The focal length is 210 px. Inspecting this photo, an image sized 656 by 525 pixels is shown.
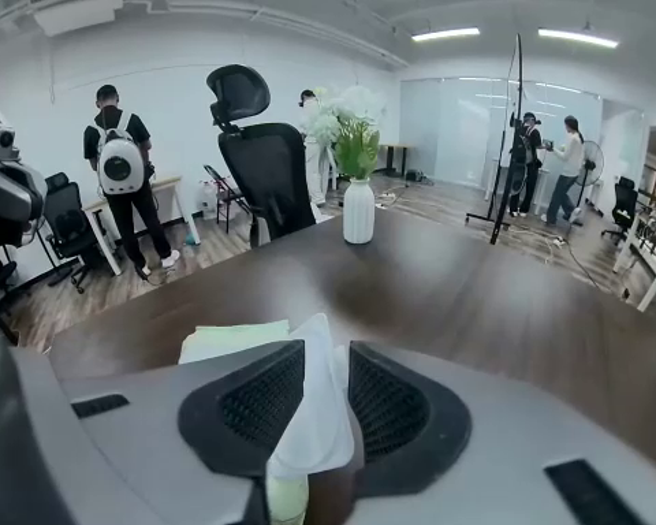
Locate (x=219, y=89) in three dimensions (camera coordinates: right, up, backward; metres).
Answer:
(-0.375, 0.579, -0.511)

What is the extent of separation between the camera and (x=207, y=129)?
2252mm

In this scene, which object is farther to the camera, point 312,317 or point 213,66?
point 213,66

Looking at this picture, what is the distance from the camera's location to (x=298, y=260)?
37.4 centimetres

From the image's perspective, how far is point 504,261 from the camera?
1.077 ft

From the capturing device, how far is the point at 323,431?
148 mm

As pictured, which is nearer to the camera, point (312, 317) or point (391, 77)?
point (312, 317)

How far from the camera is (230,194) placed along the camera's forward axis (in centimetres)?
213.5

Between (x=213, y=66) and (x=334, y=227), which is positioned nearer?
(x=334, y=227)

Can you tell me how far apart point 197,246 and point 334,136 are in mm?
2274

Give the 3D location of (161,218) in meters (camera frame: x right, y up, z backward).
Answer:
(-2.418, 0.597, -2.470)

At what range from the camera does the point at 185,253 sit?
6.278 ft

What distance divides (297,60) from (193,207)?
115.45 inches

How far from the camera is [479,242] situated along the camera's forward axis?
39.2 centimetres

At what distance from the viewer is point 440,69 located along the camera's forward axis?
2.988 metres

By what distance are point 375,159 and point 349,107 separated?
0.105 metres

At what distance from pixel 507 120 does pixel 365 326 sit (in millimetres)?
2812

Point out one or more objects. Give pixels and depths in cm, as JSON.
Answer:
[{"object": "pack", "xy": [231, 342], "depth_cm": 17.6}]
